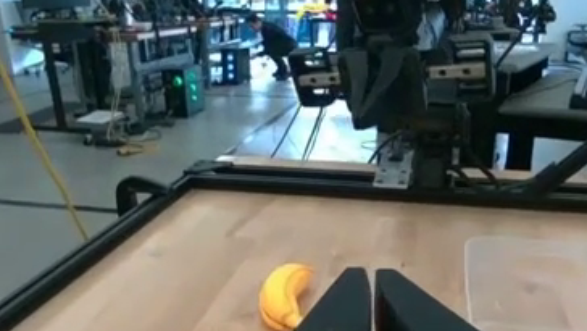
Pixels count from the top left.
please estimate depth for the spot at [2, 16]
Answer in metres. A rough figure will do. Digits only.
5.5
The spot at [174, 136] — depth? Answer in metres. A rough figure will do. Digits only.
4.5
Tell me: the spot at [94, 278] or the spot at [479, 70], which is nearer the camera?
spot at [479, 70]
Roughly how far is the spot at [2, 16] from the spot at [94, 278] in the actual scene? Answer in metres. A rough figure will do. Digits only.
5.8
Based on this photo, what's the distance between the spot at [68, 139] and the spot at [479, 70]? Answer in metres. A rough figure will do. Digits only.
4.6
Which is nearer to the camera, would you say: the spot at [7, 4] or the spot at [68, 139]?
spot at [68, 139]
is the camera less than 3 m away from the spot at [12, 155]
No
